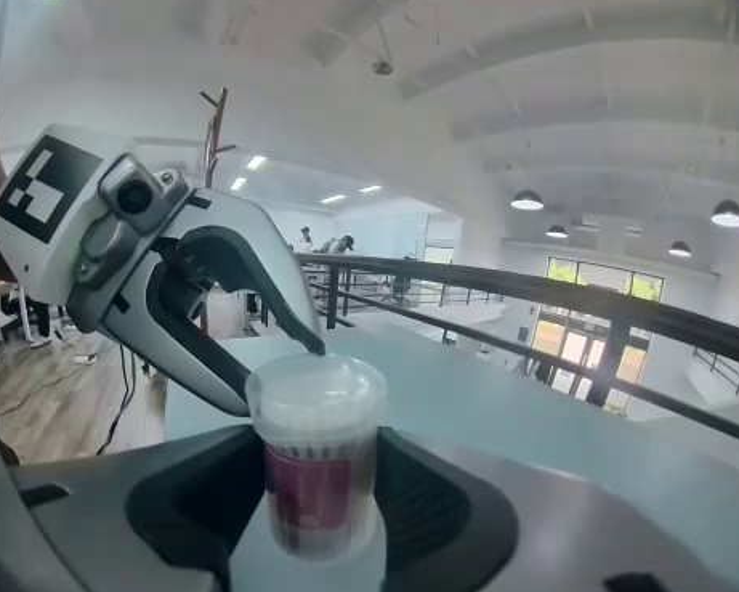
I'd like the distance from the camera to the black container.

This photo doesn't show any black container.

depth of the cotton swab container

about 0.08 m

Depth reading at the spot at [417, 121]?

about 3.87 m

